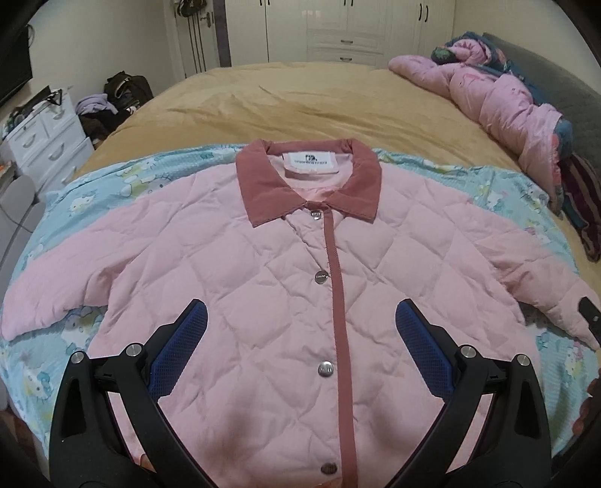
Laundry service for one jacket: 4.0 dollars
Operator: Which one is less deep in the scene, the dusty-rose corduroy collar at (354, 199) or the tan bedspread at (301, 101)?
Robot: The dusty-rose corduroy collar.
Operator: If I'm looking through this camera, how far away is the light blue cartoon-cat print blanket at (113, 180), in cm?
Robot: 39.3 centimetres.
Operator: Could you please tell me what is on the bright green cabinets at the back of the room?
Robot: The cabinets are white, with dark handles.
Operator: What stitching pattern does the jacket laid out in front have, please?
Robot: A diamond quilted pattern
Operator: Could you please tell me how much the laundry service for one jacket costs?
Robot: The laundry service for one jacket costs 4.0 dollars.
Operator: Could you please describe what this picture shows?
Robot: A pink jacket is spread out on a bed in a bedroom, with two black gripper fingers in the foreground.
